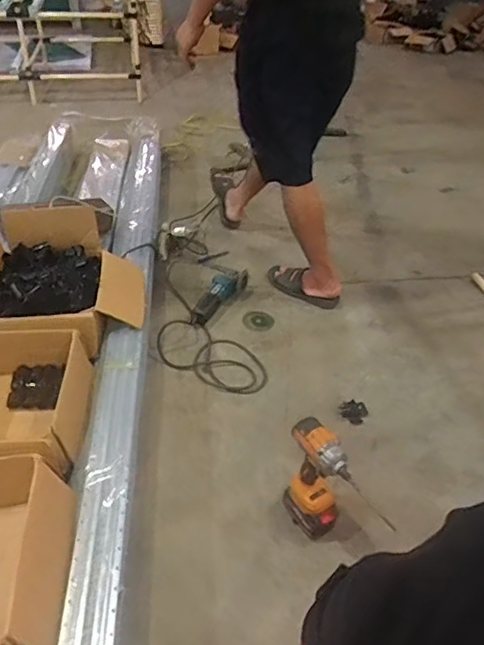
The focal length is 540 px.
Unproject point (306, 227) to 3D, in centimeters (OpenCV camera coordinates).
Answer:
(19.8, -29.2, 166.3)

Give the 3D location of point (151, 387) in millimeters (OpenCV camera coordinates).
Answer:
(-255, 184, 1528)

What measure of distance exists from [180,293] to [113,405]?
26.40 inches

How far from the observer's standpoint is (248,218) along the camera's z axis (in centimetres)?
219.4

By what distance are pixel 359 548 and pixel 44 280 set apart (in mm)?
997

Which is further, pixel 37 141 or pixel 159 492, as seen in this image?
pixel 37 141

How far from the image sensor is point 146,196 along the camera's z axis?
79.02 inches

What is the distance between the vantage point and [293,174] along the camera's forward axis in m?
1.547

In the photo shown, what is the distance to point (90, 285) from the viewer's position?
4.719 ft

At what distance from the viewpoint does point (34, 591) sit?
867mm

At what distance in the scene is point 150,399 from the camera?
1.465 m

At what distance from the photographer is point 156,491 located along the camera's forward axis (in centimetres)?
122.0

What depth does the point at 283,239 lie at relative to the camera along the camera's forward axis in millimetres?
2062

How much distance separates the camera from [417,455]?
1355 mm

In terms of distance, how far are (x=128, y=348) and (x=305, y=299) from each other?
0.682 meters

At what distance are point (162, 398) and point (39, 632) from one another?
72.4 centimetres

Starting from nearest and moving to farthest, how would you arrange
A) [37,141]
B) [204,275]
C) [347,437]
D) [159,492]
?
[159,492] → [347,437] → [204,275] → [37,141]

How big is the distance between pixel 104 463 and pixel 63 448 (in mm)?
89

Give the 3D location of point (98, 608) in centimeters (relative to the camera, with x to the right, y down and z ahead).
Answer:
(-23.7, 47.2, 90.2)

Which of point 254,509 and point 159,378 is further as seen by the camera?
point 159,378

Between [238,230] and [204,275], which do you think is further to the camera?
[238,230]

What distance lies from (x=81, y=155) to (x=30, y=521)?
2.049 meters

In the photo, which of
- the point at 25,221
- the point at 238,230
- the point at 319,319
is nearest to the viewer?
the point at 25,221
